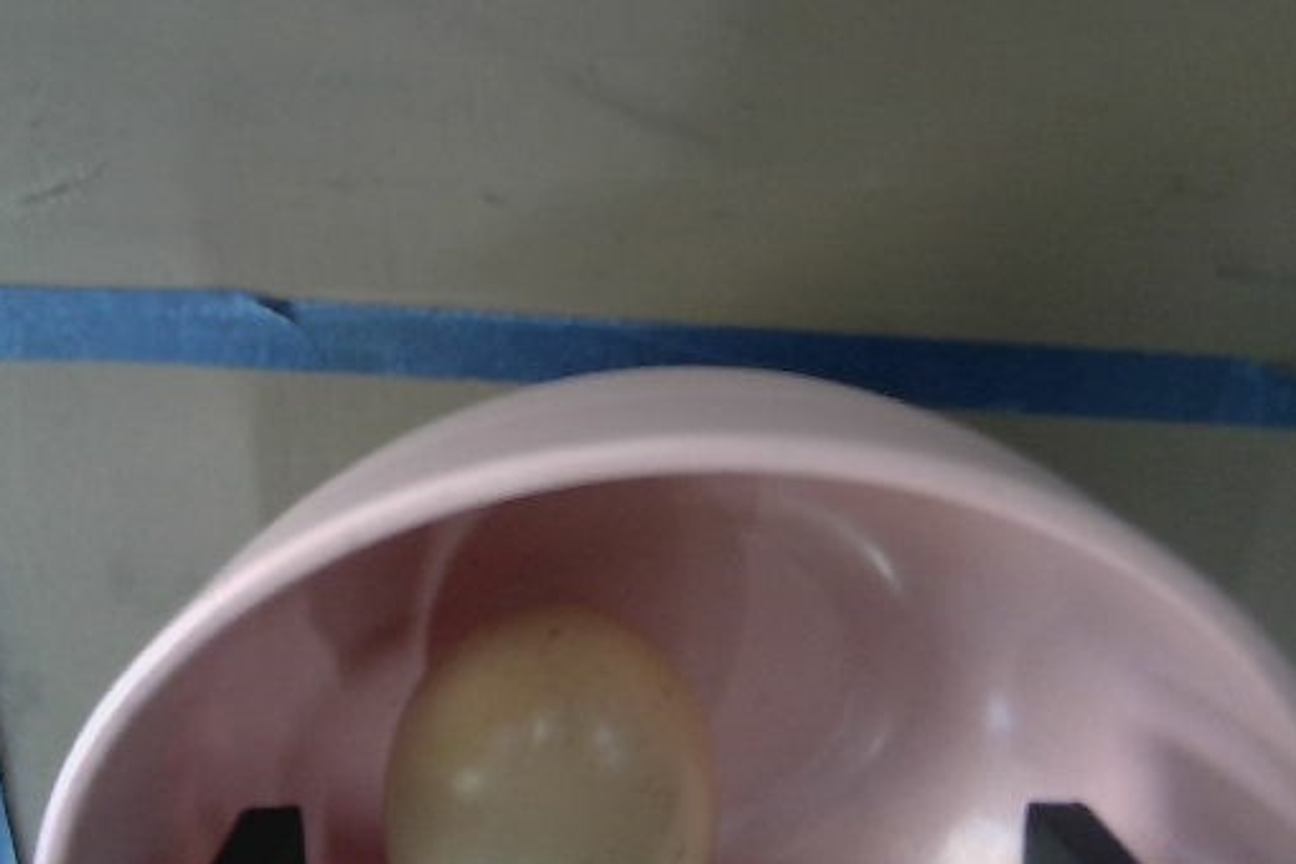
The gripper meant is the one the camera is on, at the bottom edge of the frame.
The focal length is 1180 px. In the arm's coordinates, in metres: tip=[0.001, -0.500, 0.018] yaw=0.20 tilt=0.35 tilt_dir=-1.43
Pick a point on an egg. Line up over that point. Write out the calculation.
Egg: pixel (550, 789)
Spot straight below the gripper: (656, 832)
Error right in the image ≈ -0.013 m
Error up in the image ≈ 0.020 m
Image right, in the arm's axes = (cos(yaw), sin(yaw)) = (cos(0.20), sin(0.20)) = (0.980, 0.199)
Image up, in the arm's axes = (-sin(yaw), cos(yaw)) = (-0.199, 0.980)
Move = error right · image right + error up · image up = -0.013 · (0.980, 0.199) + 0.020 · (-0.199, 0.980) = (-0.017, 0.017) m
New position = tip + move = (0.001, -0.500) + (-0.017, 0.017) = (-0.016, -0.483) m
Length of the move = √((-0.017)² + 0.017²) = 0.024 m
Lined up before moving (within 0.02 m)? 0.024 ≥ 0.02, so no
